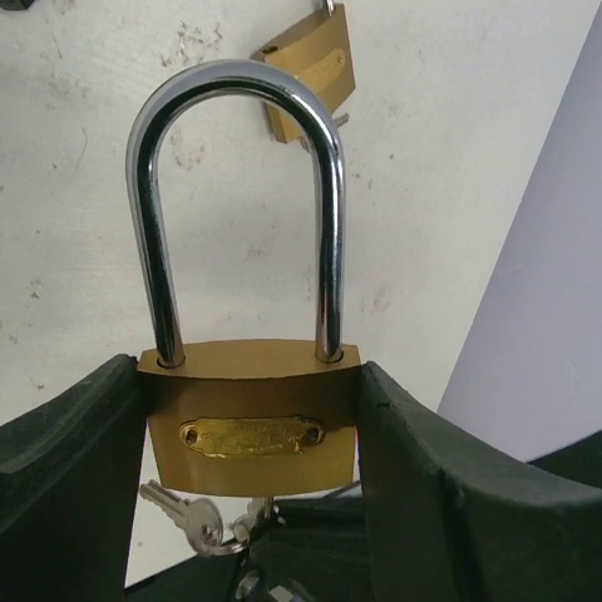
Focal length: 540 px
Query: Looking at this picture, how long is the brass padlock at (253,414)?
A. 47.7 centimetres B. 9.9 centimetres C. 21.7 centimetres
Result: B
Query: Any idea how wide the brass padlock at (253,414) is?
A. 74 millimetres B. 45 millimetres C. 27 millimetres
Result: B
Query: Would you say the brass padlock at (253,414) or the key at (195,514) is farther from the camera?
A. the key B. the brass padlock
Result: A
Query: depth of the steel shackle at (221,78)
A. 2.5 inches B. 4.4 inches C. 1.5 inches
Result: B
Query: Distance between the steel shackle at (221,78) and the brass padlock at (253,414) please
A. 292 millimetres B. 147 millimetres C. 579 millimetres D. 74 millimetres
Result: D
